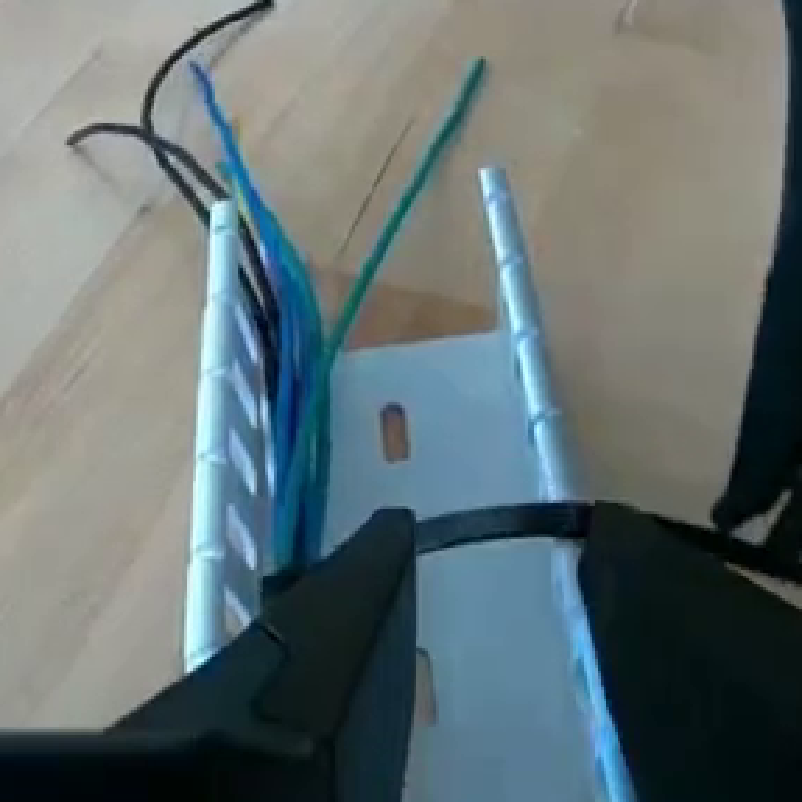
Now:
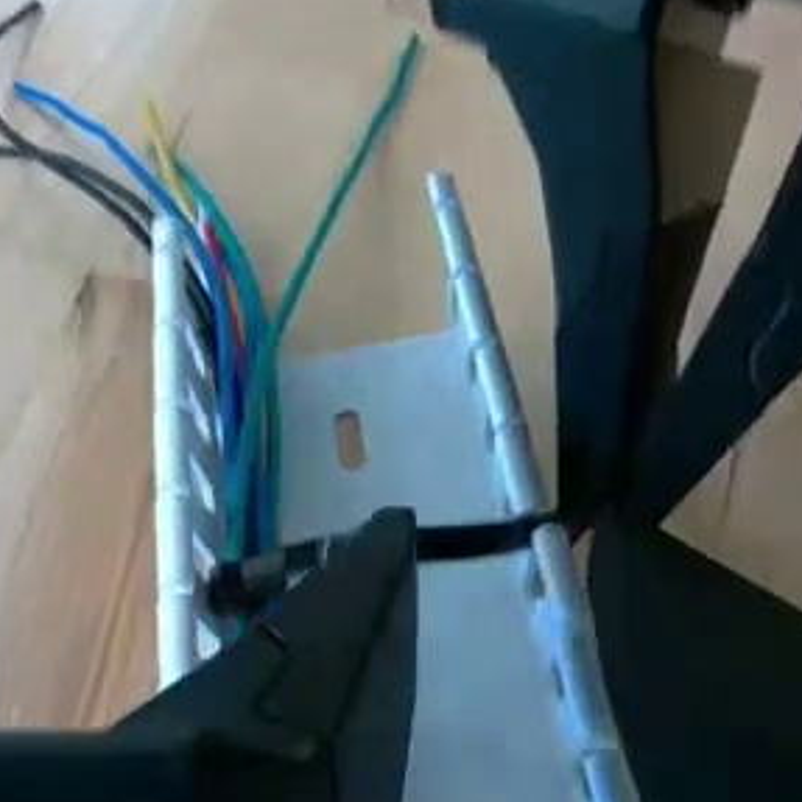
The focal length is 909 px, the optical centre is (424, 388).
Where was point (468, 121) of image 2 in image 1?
[694, 151]
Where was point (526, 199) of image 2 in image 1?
[753, 238]
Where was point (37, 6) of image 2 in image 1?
[268, 3]
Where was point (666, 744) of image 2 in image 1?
on the gripper
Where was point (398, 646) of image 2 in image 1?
on the gripper
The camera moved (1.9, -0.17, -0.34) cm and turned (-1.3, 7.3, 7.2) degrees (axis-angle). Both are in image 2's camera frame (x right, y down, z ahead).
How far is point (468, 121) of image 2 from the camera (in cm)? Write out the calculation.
Same point in image 1: (694, 151)
Lens distortion: small
Corrected for the turn = (694, 151) rotated by (1.3, -7.3, -7.2) degrees = (541, 111)
Parallax in x = 541 − 468 = 73 px
Pixels from centre = 541 − 424 = 117 px
Depth = (focal length × move right − pixels from centre × move ahead) ÷ parallax = (909 × 1.9 − 117 × (-0.34)) ÷ 73 = (1727.1 − (-39.78)) ÷ 73 = 1766.88 ÷ 73 = 24.2 cm
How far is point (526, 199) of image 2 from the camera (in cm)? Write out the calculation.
Same point in image 1: (753, 238)
Lens distortion: small
Corrected for the turn = (753, 238) rotated by (1.3, -7.3, -7.2) degrees = (607, 191)
Parallax in x = 607 − 526 = 81 px
Pixels from centre = 607 − 424 = 183 px
Depth = (focal length × move right − pixels from centre × move ahead) ÷ parallax = (909 × 1.9 − 183 × (-0.34)) ÷ 81 = (1727.1 − (-62.22)) ÷ 81 = 1789.32 ÷ 81 = 22.1 cm
